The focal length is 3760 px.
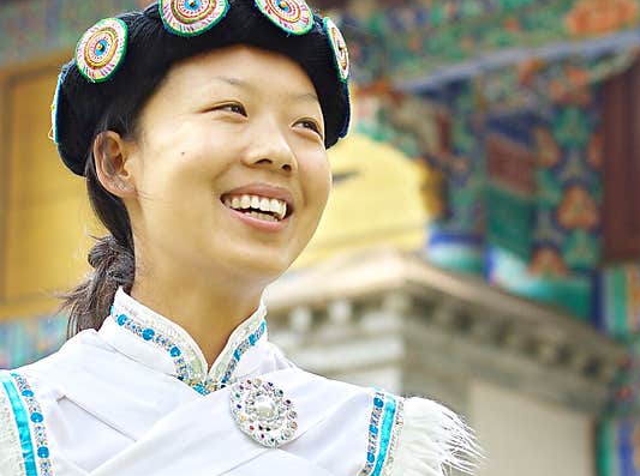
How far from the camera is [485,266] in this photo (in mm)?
16189

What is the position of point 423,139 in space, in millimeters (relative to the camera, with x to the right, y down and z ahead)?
(429, -409, 15627)

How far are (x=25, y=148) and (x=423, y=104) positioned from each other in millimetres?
3964

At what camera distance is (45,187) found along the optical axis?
18.8 m

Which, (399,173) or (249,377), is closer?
(249,377)

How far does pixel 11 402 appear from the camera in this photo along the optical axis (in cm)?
371

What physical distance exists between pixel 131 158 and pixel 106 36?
0.13m

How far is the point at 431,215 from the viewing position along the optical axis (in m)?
15.9

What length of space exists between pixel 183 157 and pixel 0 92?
51.4ft

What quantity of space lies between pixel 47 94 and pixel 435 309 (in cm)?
462

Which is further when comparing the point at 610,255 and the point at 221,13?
the point at 610,255

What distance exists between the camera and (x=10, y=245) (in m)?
18.9

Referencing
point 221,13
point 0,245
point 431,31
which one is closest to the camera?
point 221,13

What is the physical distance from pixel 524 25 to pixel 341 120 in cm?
1080

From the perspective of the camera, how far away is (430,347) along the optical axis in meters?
15.0

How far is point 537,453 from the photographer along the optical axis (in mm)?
15958

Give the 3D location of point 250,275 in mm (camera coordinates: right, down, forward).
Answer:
(-70, 38, 3804)

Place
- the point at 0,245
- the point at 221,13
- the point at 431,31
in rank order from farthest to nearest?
the point at 0,245
the point at 431,31
the point at 221,13

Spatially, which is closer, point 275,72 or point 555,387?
point 275,72

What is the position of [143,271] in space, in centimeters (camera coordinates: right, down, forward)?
(-18, 4, 394)

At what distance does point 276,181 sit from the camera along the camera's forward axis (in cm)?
381

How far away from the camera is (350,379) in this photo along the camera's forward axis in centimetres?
1489

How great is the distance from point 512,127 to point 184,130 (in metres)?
12.9
